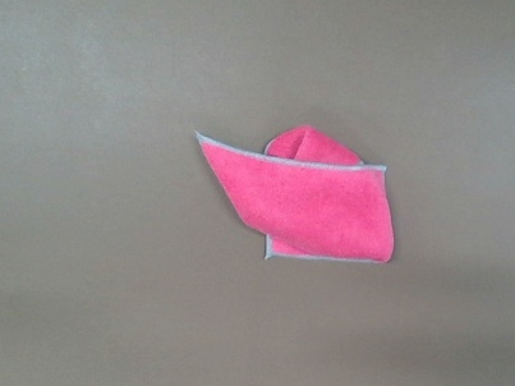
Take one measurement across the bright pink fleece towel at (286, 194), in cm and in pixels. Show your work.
Physical size ≈ 16.6 cm
Edge pixels: (226, 194), (385, 194)
Size in pixels = 385 - 226 = 159 px
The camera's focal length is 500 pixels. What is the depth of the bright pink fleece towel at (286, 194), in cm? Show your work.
Distance = focal length · physical size / size in pixels = 500 · 16.6 / 159 = 52.2 cm
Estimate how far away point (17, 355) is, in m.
0.578
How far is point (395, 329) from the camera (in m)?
0.571
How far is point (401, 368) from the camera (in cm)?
58.1
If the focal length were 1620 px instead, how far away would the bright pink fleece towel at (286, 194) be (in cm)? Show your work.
Distance = focal length · physical size / size in pixels = 1620 · 16.6 / 159 = 169.1 cm
